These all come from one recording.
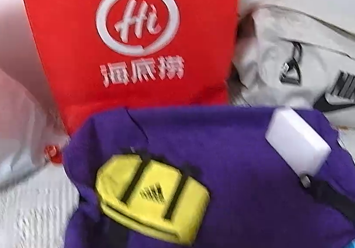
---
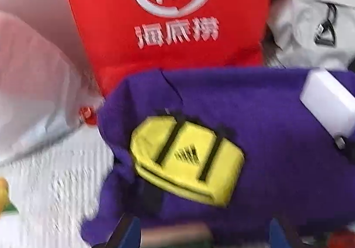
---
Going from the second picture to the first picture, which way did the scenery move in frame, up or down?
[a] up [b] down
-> [b] down
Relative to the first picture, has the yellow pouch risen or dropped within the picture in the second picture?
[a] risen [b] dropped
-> [a] risen
